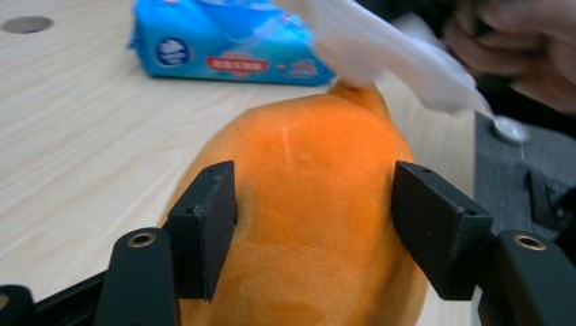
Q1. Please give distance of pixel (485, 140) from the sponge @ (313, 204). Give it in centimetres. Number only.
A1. 154

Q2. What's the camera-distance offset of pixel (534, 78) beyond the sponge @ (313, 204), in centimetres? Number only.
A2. 8

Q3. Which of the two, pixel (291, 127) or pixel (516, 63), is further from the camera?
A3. pixel (516, 63)

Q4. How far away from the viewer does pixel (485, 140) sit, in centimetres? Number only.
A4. 134

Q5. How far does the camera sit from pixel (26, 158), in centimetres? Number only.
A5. 22

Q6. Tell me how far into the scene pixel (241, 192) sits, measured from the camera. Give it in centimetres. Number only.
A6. 10

